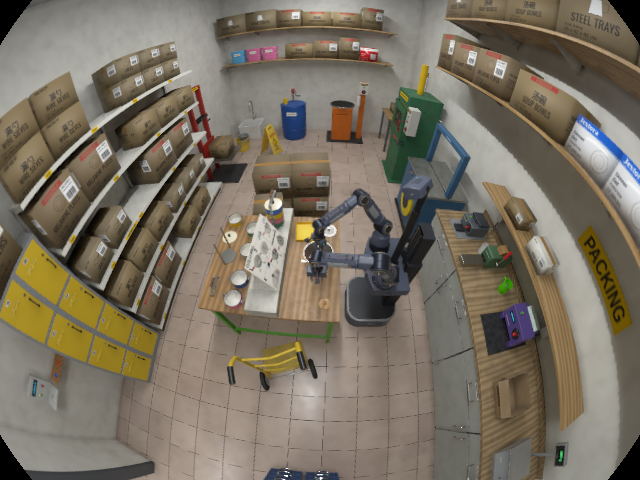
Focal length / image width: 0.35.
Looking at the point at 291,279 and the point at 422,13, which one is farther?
the point at 422,13

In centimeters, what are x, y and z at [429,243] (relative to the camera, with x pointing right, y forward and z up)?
(67.5, 128.1, -2.2)

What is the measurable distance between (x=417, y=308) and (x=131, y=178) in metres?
3.495

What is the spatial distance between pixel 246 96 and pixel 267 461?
19.867 ft

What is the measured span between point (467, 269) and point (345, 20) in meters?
4.204

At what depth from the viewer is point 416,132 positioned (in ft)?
9.378

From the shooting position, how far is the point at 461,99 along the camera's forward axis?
6.948 feet

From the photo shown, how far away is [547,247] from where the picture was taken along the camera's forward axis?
993 millimetres

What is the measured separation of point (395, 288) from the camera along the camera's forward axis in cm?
144.9

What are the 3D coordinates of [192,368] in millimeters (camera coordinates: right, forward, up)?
(-1296, 1782, -1306)

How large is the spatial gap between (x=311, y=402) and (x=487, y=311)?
65.86 inches

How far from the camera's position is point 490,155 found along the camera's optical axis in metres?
1.772

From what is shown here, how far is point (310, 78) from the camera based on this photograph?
3.872 meters

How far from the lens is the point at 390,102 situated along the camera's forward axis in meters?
4.170

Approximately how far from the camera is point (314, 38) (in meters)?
3.158

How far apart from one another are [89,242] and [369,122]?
5.334 meters

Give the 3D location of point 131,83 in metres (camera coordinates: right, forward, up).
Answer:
(-1.640, 1.126, 1.362)

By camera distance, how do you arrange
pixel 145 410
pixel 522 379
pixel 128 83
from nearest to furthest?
pixel 522 379 < pixel 128 83 < pixel 145 410

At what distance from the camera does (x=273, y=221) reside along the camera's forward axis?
1.622m

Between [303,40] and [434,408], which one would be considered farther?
[303,40]

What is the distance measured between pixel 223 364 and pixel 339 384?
1.137 m

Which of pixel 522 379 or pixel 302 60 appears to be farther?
pixel 302 60

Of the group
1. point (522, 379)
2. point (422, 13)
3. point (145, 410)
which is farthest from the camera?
point (422, 13)
